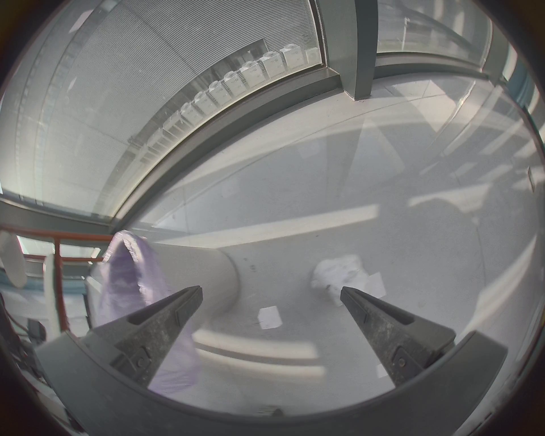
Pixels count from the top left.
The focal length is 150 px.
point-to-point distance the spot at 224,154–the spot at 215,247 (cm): 29
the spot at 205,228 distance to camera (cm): 42
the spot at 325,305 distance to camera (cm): 28
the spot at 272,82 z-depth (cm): 36
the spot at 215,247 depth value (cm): 40
